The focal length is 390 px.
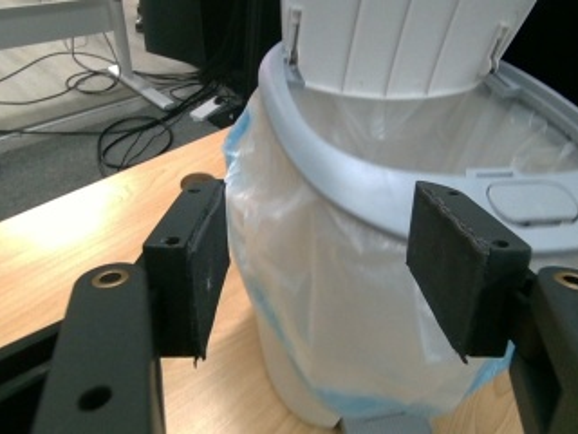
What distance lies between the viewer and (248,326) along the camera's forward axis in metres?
0.381

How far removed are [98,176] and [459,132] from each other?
1.440 m

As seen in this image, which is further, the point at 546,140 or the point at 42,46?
the point at 42,46

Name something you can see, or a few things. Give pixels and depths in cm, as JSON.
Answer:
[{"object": "bag liner", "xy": [336, 272], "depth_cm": 16.4}]

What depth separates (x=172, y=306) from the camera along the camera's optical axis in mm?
80

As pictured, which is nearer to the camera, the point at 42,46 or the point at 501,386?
the point at 501,386

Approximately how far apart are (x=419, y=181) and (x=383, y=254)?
0.044m

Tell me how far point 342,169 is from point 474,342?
0.306 ft

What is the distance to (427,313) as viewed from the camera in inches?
6.13

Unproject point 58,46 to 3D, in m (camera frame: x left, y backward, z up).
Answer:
(1.288, -2.198, 0.956)

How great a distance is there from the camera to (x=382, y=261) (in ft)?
0.494

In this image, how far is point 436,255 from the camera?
9.6 cm

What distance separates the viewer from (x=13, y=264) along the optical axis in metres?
0.402

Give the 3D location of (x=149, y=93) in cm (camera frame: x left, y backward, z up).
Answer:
(67.8, -190.8, 60.1)

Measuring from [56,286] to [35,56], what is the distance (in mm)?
2227

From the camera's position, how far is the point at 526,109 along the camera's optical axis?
0.258m

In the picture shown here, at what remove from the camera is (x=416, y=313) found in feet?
0.512

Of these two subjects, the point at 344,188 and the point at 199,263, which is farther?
the point at 344,188
